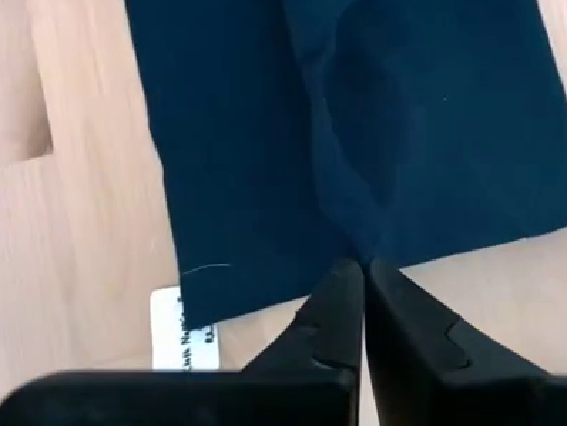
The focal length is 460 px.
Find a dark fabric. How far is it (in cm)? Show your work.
Location: (363, 127)
Endpoints: (153, 131), (548, 51)
Apparent size = sqrt((548 - 153)**2 + (131 - 51)**2) = 403 px
Physical size ~ 23.0 cm
Depth = focal length * physical size / apparent size = 460 * 23.0 / 403 = 26.3 cm
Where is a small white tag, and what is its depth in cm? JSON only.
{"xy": [185, 349], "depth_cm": 25.5}
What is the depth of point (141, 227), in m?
0.259
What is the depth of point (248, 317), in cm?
25.6
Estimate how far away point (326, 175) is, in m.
0.259
